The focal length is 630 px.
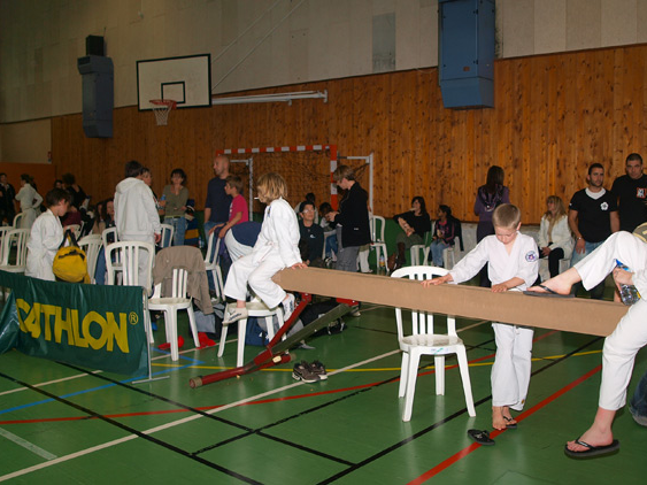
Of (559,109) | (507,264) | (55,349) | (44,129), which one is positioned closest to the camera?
(507,264)

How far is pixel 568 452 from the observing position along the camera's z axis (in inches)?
115

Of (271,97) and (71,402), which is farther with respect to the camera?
(271,97)

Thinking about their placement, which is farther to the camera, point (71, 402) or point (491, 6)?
point (491, 6)

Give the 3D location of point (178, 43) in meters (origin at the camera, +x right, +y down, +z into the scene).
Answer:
(-3.37, -4.64, 14.83)

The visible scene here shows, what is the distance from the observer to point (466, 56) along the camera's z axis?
9.76m

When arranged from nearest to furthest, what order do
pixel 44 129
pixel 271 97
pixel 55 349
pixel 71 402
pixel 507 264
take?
1. pixel 507 264
2. pixel 71 402
3. pixel 55 349
4. pixel 271 97
5. pixel 44 129

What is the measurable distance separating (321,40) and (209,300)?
26.1 ft

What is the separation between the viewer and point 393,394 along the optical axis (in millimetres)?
4506

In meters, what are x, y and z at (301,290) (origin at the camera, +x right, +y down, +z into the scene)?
(-0.15, 0.33, 4.41)

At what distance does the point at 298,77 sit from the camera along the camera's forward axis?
1280 centimetres

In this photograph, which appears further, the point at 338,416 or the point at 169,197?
the point at 169,197

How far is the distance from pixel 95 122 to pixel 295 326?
41.4 ft

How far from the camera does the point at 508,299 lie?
3.13 metres

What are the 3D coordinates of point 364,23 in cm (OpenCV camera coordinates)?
(76, -403, 1169)

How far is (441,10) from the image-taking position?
9883 millimetres

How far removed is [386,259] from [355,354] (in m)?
5.67

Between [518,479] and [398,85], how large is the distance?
9108mm

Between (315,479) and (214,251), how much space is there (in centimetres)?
499

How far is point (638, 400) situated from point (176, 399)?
3.03 m

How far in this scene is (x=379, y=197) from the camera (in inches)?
462

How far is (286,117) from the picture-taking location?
43.0ft

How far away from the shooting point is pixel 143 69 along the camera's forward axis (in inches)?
529
